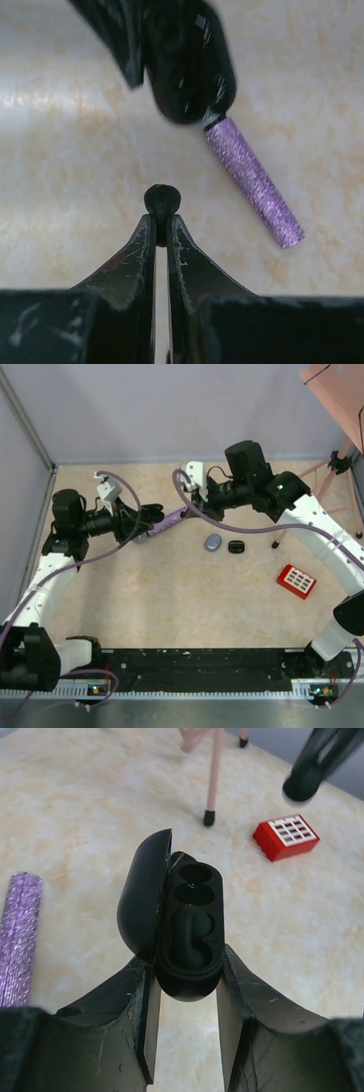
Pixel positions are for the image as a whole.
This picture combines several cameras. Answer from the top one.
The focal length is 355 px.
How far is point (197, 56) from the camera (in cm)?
18.9
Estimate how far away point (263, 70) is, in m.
0.53
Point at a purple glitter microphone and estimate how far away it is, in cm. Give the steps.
Position in the image: (253, 182)
Edges: (215, 124), (295, 244)
Size in the image = √((295 - 215)² + (244 - 124)²) = 144 px
Real size ≈ 18.3 cm
Depth = focal length · real size / size in the image = 355 · 18.3 / 144 = 45.1 cm
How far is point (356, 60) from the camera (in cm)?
56.9
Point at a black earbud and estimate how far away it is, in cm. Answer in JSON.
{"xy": [162, 197], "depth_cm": 14.4}
